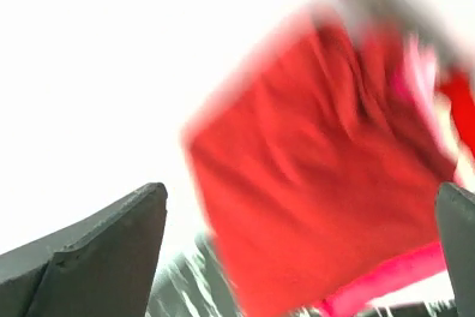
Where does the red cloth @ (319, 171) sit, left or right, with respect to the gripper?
Looks like right.
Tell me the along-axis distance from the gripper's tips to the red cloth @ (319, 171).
That'd be 0.161m.
